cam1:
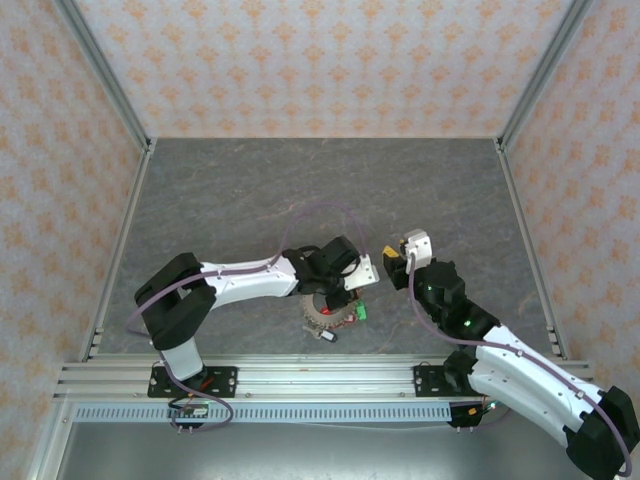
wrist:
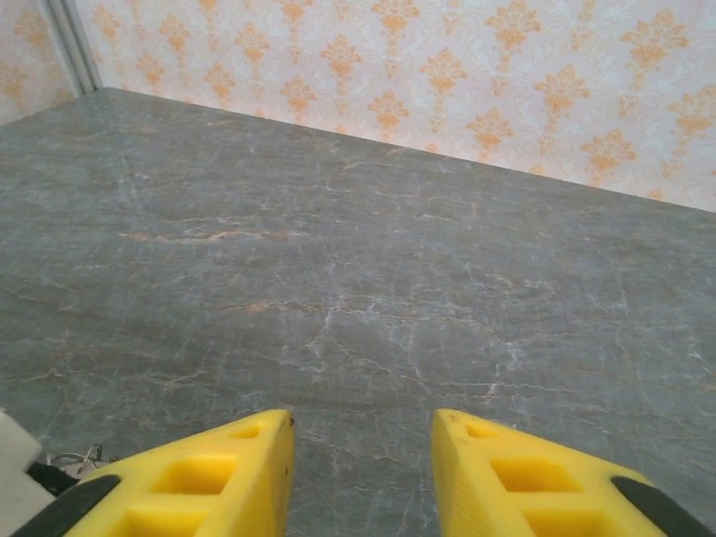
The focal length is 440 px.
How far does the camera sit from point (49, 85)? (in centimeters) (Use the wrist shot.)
74.1
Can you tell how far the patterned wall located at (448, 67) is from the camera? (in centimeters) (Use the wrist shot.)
54.3
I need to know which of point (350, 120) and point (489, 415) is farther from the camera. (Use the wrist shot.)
point (350, 120)
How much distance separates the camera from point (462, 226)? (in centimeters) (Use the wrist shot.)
46.3
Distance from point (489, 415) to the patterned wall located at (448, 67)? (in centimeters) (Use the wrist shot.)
42.8
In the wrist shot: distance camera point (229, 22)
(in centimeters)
62.5
